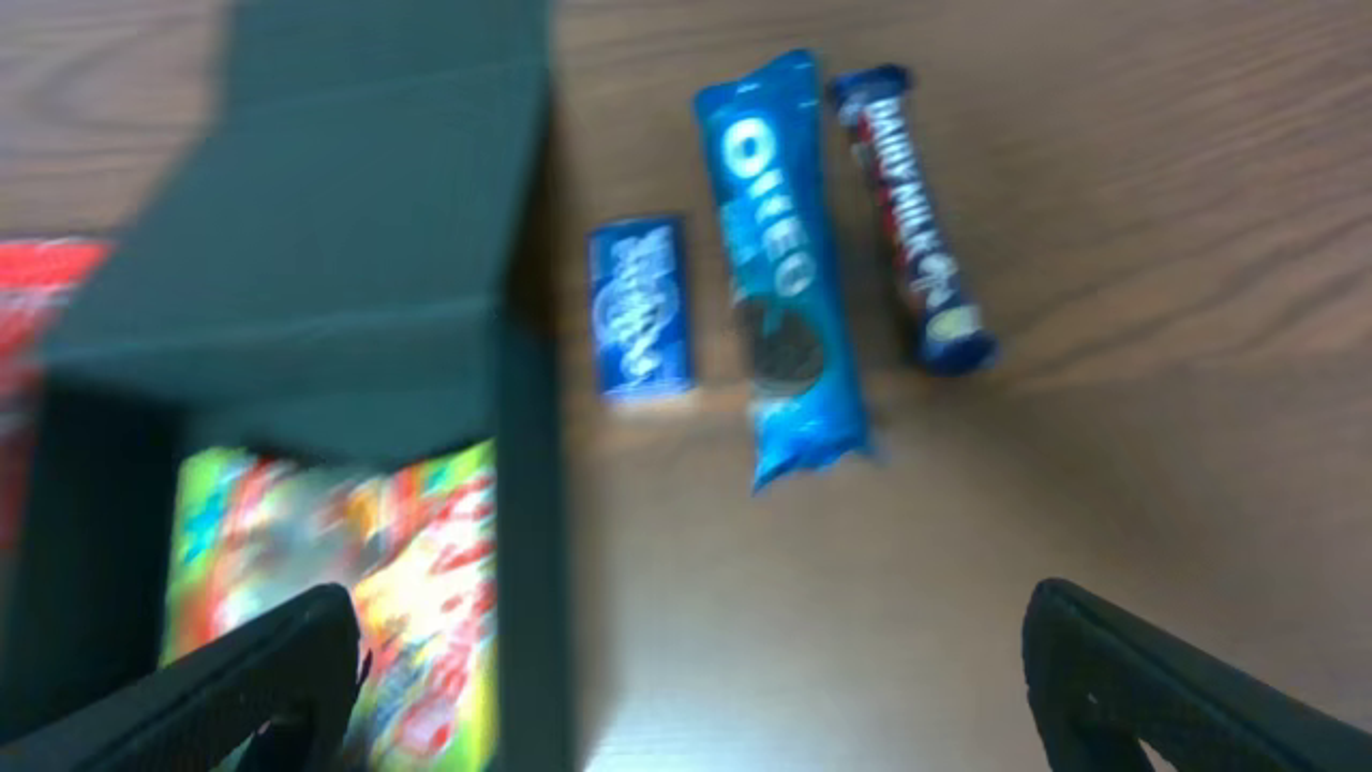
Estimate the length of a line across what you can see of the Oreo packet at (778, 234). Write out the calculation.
Real size ≈ 17.7 cm
Edge pixels: (753, 73), (816, 469)
Size in the image = √((816 − 753)² + (469 − 73)²) = 401 px
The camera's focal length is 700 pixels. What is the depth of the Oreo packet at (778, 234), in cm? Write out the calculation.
Depth = focal length × real size / size in the image = 700 × 17.7 / 401 = 30.9 cm
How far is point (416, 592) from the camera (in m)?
0.28
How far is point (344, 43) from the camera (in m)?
0.38
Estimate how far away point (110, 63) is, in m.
0.41
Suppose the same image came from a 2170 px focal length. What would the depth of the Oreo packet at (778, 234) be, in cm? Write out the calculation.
Depth = focal length × real size / size in the image = 2170 × 17.7 / 401 = 95.8 cm
